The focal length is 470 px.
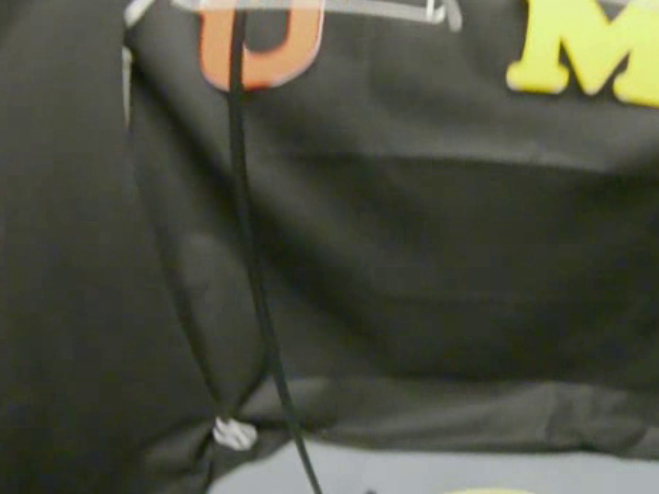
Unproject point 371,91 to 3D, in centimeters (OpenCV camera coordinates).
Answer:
(4.6, -29.9, 74.8)

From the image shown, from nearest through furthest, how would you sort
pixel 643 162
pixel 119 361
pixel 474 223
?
pixel 643 162 → pixel 474 223 → pixel 119 361

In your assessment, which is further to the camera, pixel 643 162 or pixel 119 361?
pixel 119 361

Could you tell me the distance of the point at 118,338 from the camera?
3.217 feet

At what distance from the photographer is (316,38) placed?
713mm

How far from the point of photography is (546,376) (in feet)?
3.016

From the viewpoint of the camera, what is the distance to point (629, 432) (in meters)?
0.808

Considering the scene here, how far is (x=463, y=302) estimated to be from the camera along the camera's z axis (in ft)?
2.900

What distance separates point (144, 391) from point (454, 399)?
2.511 feet

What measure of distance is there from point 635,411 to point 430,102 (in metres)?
0.864

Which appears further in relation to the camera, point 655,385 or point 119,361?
point 119,361

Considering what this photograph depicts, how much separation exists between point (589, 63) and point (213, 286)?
2.947 feet

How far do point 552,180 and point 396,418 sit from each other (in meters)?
0.707

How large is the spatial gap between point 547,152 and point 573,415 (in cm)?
67.4

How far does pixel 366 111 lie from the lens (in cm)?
76.9

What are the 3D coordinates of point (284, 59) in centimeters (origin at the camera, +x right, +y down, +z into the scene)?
(-10.7, -37.0, 74.9)

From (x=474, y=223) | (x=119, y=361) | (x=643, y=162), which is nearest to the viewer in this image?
(x=643, y=162)

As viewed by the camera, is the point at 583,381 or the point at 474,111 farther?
the point at 583,381

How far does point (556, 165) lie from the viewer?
699 mm

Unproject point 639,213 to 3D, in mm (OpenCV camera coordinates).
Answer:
(520, -94, 680)

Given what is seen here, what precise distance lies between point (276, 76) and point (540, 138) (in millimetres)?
467

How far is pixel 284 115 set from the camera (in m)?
0.809

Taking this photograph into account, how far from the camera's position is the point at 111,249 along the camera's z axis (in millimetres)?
952
